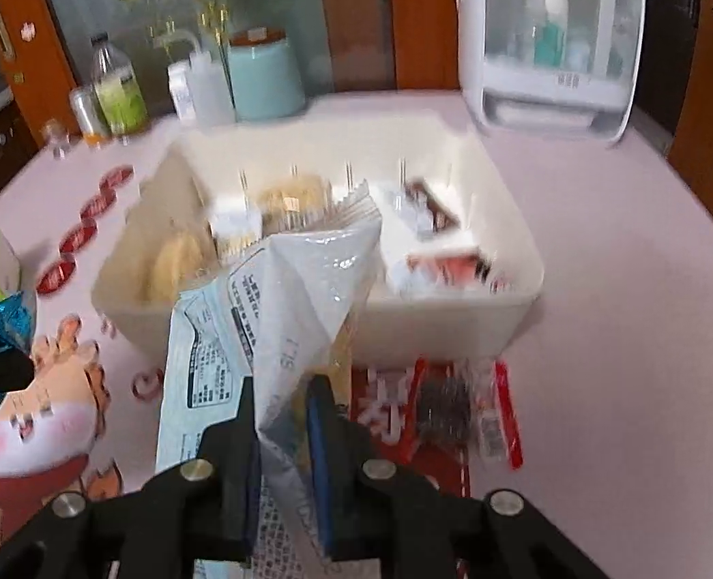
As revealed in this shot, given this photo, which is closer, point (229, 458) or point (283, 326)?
point (229, 458)

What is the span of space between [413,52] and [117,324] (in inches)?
24.26

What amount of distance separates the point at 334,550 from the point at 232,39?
651 mm

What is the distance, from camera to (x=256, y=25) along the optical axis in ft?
1.914

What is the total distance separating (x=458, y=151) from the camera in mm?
411

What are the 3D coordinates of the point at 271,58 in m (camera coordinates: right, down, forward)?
(-0.110, -0.329, 0.519)

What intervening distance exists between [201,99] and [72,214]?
10.19 inches

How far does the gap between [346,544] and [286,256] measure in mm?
79

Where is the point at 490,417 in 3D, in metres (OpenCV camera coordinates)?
(0.099, 0.091, 0.281)

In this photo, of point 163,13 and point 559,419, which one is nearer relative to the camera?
point 559,419

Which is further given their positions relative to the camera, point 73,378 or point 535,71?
point 535,71

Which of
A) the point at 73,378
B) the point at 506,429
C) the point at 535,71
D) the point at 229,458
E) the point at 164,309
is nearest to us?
the point at 229,458

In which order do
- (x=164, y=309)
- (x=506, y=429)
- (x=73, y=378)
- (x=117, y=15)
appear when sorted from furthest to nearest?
1. (x=117, y=15)
2. (x=73, y=378)
3. (x=506, y=429)
4. (x=164, y=309)

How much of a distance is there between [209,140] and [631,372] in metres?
0.466

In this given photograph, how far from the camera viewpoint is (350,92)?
0.694 metres

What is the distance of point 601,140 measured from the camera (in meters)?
0.521

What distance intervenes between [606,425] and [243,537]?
0.996 feet

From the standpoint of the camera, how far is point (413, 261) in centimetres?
31.9

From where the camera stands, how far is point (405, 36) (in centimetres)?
59.5

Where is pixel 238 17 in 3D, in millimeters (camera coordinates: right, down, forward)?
(-178, -455, 567)

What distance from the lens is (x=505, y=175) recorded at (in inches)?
18.74

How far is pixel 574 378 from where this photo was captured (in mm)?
297

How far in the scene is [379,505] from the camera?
0.072 meters
